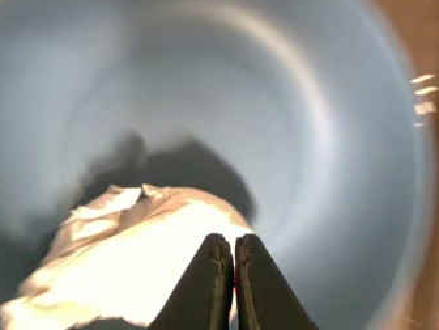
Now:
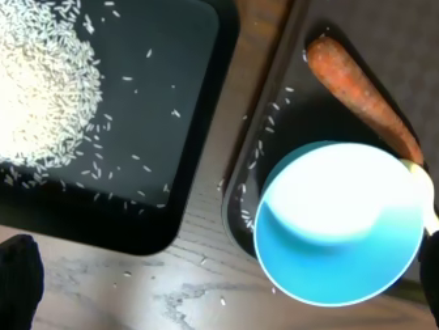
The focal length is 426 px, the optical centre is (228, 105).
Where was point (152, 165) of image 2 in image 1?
out of view
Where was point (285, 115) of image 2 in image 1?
out of view
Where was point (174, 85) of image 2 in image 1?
out of view
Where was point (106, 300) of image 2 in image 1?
out of view
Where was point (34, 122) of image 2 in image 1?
out of view
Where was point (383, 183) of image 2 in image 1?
out of view
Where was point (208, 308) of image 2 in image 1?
out of view
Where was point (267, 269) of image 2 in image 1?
out of view
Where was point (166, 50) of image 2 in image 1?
out of view
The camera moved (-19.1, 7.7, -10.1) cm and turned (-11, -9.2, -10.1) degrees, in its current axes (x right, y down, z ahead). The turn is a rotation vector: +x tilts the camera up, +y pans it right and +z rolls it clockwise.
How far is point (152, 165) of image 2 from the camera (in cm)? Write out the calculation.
In image 1: out of view, so can't triangulate
Depth ≈ 31.6 cm
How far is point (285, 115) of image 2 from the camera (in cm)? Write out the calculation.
In image 1: out of view, so can't triangulate
Depth ≈ 31.7 cm
